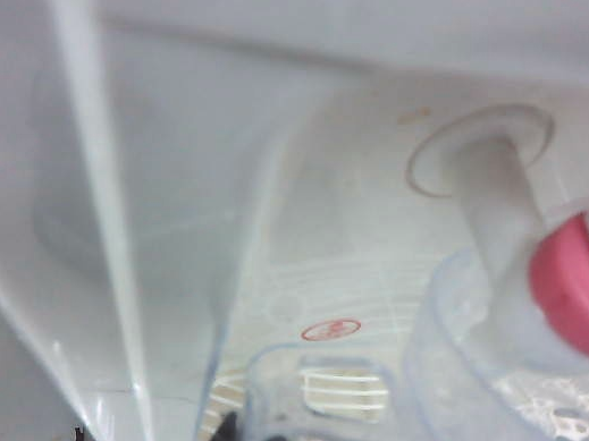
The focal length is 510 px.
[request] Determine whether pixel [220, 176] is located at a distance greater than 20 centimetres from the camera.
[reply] no
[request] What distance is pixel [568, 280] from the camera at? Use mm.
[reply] 81 millimetres
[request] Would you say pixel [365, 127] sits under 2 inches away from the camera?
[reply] no
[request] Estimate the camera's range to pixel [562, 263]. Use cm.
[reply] 8.3 centimetres
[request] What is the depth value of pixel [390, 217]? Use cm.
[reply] 13.4 centimetres
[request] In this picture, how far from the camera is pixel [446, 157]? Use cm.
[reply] 12.3 centimetres
